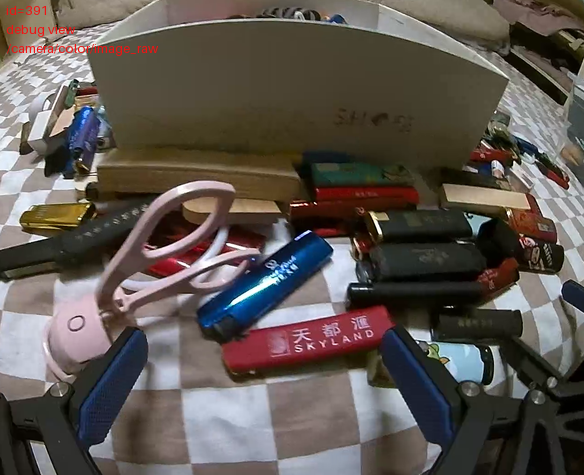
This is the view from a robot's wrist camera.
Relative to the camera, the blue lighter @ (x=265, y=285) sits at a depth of 135mm.
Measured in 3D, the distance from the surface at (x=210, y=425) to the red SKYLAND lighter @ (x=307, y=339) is 59mm.
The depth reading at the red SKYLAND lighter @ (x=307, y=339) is 118mm.
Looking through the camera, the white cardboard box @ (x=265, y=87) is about 147mm away.
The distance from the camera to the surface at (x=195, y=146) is 171mm.
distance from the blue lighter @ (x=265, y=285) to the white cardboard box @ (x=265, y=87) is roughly 112mm
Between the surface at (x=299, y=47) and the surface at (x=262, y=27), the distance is 24mm.
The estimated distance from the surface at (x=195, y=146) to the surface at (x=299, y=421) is 171mm.
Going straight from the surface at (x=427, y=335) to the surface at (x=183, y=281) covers 130mm.
